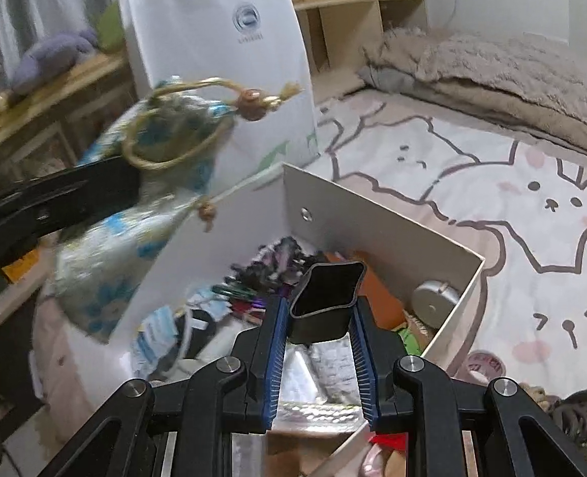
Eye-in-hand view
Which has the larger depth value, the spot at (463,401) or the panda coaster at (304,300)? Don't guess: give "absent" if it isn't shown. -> absent
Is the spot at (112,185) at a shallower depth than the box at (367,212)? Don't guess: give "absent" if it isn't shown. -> Yes
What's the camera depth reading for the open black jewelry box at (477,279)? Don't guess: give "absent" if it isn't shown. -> absent
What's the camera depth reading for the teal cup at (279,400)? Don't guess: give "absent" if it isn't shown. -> absent
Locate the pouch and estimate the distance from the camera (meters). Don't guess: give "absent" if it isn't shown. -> (148,159), 0.099 metres
